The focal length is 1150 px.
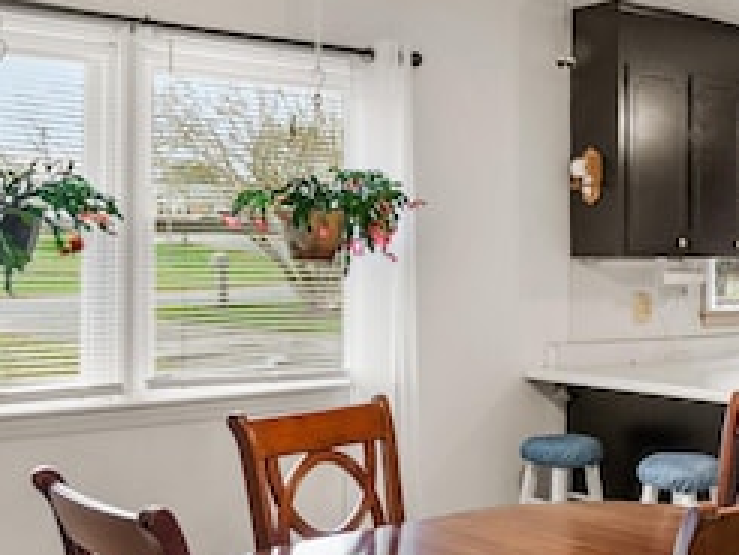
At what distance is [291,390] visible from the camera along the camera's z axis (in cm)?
400

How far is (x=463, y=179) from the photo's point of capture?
14.3 ft

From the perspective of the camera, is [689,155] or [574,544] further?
[689,155]

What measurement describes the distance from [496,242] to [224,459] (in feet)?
4.34

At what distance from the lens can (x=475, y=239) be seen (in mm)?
4394

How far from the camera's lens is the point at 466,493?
14.3 ft

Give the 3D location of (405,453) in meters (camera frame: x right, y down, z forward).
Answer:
(0.14, 0.62, 4.09)

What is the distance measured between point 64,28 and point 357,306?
1.29 m

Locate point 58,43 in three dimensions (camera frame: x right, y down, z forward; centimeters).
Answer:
(-91, -70, 365)

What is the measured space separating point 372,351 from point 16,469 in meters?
1.18

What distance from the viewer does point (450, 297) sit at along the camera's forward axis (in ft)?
14.2

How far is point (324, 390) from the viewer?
407 centimetres

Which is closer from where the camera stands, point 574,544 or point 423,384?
point 574,544

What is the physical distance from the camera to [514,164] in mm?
4500

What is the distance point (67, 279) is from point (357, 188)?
3.01 feet

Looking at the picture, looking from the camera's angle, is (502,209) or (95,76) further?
(502,209)

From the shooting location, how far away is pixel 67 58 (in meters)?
3.68

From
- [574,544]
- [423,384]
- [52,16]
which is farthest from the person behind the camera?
[423,384]

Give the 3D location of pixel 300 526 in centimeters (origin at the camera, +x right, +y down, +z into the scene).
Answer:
(-15, 57, 270)

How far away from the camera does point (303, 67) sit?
160 inches

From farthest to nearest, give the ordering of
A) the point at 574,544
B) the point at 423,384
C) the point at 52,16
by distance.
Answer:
the point at 423,384 → the point at 52,16 → the point at 574,544

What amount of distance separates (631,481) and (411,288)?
1.19 metres

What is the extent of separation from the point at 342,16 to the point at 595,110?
1.11 m
